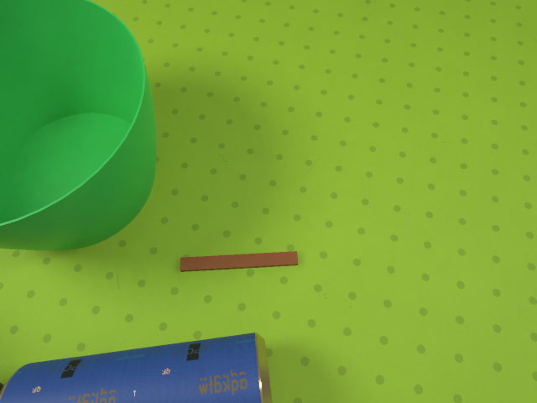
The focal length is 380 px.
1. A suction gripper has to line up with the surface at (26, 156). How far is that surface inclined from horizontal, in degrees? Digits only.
0
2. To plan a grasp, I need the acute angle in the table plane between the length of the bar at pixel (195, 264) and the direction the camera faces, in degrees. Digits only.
88
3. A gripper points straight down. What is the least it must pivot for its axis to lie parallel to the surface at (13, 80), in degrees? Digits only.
14
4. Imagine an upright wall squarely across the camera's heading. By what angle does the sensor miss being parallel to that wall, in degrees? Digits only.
66
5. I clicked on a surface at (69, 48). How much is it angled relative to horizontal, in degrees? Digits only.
78
